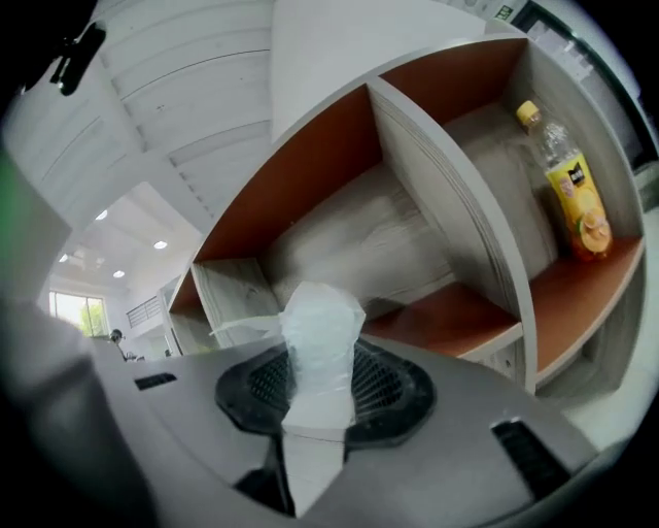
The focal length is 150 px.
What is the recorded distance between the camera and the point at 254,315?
0.24m

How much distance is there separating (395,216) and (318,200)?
0.389 feet

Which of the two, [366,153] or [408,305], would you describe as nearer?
[366,153]

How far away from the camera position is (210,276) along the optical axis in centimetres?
20.7

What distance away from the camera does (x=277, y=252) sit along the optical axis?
0.29m

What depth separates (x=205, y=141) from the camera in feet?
3.68

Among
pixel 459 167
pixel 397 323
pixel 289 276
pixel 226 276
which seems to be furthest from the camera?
pixel 289 276

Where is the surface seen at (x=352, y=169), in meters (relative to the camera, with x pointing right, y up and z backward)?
(0.033, 0.122, -0.197)

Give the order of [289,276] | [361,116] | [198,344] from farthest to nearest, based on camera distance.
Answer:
[198,344], [289,276], [361,116]

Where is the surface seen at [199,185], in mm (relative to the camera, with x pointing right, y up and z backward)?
(-1651, 931, -1534)

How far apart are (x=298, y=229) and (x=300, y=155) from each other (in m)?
0.15

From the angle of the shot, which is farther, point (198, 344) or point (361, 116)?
point (198, 344)

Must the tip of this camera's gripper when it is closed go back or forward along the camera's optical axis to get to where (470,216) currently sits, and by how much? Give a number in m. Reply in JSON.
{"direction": "back", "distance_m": 0.027}

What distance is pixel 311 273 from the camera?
263 mm

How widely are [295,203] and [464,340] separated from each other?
0.24 m

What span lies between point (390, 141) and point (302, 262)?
0.22 meters

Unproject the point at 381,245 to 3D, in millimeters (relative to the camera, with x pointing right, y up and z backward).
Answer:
(75, 17, -214)

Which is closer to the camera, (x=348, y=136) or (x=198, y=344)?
(x=348, y=136)

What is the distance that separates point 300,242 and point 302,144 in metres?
0.17

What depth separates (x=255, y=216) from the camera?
0.19m

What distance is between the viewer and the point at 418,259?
0.638ft

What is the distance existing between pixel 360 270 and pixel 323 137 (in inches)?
6.93

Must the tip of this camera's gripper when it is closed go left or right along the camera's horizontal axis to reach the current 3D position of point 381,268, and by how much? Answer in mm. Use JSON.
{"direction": "right", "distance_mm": 83}

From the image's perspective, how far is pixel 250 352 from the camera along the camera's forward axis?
0.07 m

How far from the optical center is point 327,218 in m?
0.24

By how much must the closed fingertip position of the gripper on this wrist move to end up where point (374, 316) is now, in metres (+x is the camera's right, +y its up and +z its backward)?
(0.077, -0.036, -0.118)

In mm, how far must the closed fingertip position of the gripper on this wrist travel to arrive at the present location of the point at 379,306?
142
